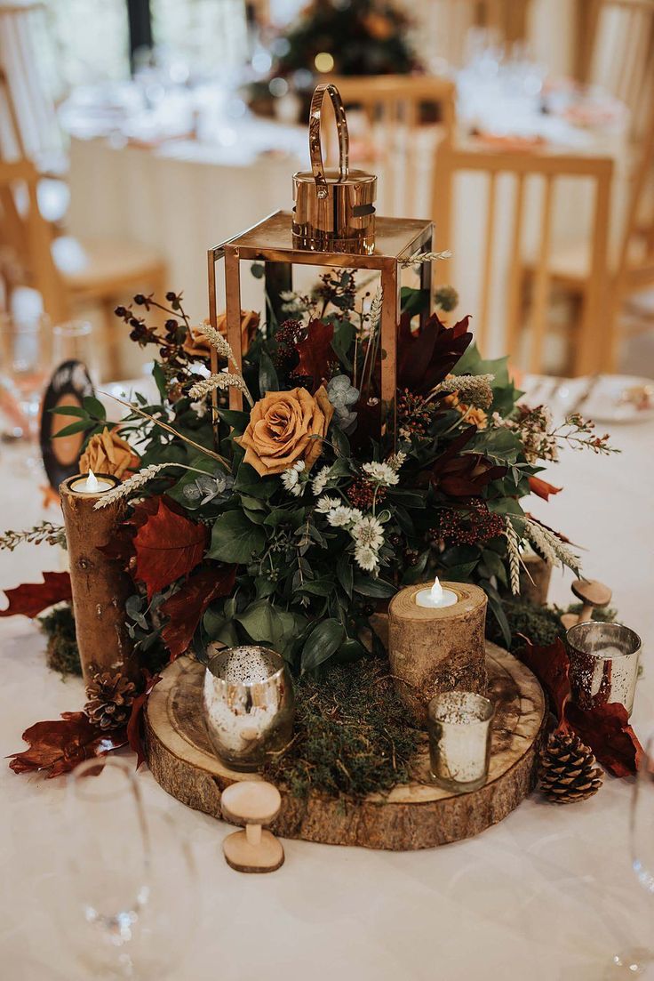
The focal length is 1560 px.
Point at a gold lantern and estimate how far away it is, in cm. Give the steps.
Pixel: (328, 245)
Edges: (328, 83), (384, 432)
Size in pixels = √((384 − 328)² + (432 − 83)²) = 353 px
Physical size ≈ 29.0 cm
Depth = focal length × physical size ÷ size in pixels = 1560 × 29.0 ÷ 353 = 128.2 cm
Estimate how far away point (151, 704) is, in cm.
127.5
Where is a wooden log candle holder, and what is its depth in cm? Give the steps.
Pixel: (96, 578)
Edges: (84, 474), (107, 670)
Size in pixels = √((107 − 84)² + (670 − 474)²) = 197 px
Physical size ≈ 16.5 cm
Depth = focal length × physical size ÷ size in pixels = 1560 × 16.5 ÷ 197 = 130.7 cm
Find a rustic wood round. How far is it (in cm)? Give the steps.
Pixel: (376, 811)
Edges: (149, 761), (534, 776)
Size in pixels = √((534 − 149)² + (776 − 761)²) = 385 px
Physical size ≈ 29.8 cm
Depth = focal length × physical size ÷ size in pixels = 1560 × 29.8 ÷ 385 = 120.7 cm
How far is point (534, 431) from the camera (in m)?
1.342
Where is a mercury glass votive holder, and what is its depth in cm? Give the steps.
Pixel: (248, 705)
Edges: (247, 645), (249, 771)
Size in pixels = √((249 − 247)² + (771 − 645)²) = 126 px
Physical size ≈ 9.6 cm
Depth = focal length × physical size ÷ size in pixels = 1560 × 9.6 ÷ 126 = 118.9 cm
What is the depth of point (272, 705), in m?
1.181
